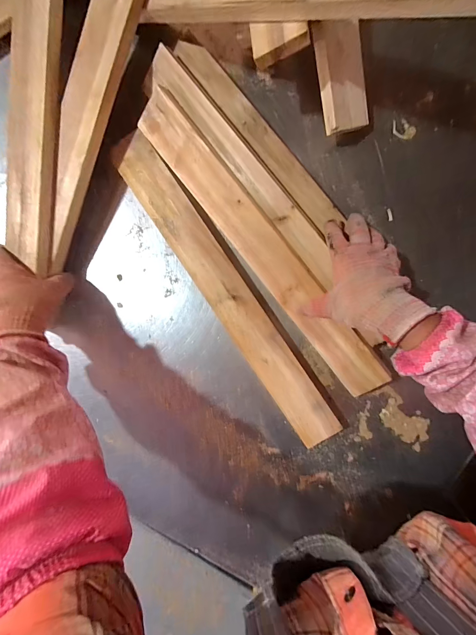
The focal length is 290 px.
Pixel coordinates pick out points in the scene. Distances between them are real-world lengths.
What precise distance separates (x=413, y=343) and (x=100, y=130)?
0.454m

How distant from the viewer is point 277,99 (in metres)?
0.412

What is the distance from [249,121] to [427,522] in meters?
0.485

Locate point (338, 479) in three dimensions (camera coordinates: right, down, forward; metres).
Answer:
(0.153, 0.246, 0.441)

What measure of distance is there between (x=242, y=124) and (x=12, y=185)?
0.314 m

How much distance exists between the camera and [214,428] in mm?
443

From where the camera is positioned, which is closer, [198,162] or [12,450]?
[12,450]

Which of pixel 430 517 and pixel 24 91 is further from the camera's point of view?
pixel 24 91

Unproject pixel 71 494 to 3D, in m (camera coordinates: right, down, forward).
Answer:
(-0.134, 0.143, 0.234)

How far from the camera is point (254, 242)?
39.2 centimetres

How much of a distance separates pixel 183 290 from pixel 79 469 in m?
0.258

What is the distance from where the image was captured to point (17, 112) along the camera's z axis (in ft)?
1.217

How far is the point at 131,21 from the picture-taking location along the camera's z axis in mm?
352

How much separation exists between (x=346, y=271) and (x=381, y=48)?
0.326m

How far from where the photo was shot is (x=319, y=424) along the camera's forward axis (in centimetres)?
41.4

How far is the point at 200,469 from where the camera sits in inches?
17.69

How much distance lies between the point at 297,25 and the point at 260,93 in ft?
0.399

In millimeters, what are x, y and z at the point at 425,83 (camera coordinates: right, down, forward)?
(258, -323, 400)

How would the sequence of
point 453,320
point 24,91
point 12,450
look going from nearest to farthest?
point 12,450, point 453,320, point 24,91

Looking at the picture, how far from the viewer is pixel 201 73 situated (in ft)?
1.276

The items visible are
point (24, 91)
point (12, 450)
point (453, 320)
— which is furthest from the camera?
point (24, 91)

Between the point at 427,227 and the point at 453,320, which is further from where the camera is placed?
the point at 427,227

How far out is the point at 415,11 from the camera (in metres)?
0.246
